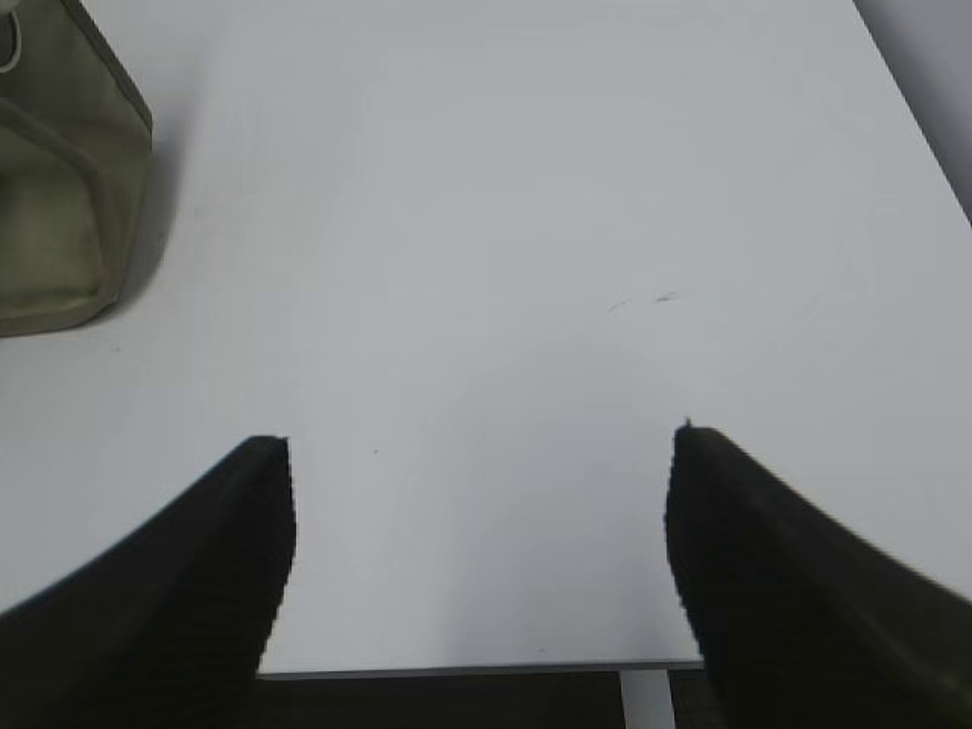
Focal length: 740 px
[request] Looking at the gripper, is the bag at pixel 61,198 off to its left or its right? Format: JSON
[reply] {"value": "left"}
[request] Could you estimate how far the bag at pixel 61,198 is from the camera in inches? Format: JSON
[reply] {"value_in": 15.0}
